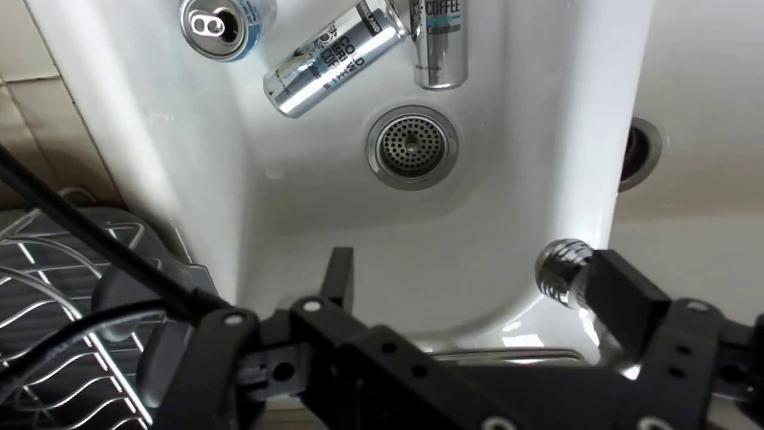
Would the drain at [412, 144] go between two walls 200 millimetres apart? Return a boolean. Answer: True
Work out how far the drain at [412, 144] is from the camera's viewpoint. Answer: 549 millimetres.
